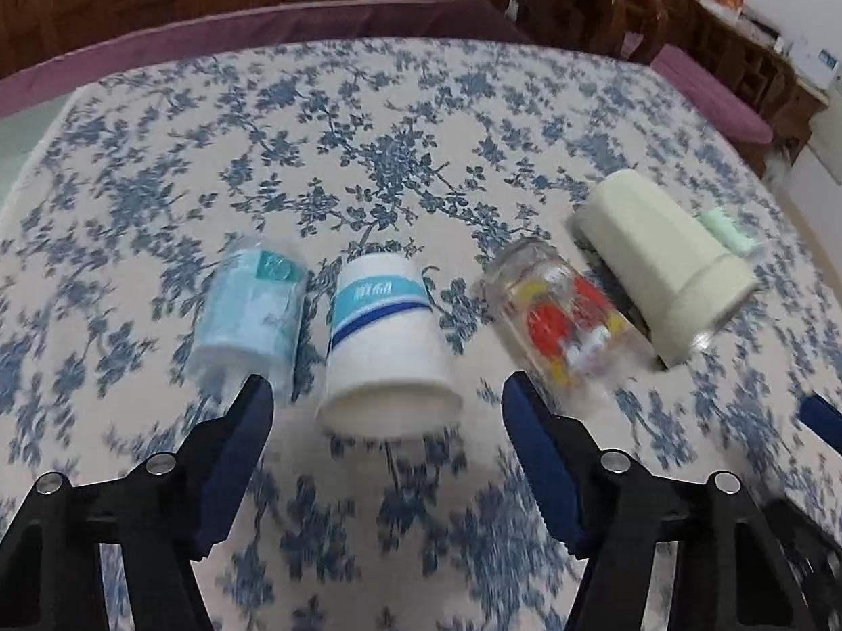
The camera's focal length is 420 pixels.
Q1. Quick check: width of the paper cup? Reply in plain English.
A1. I'd say 6.0 centimeters.

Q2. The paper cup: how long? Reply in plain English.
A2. It comes to about 10.1 centimeters.

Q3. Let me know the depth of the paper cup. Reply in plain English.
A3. About 18.5 centimeters from the camera.

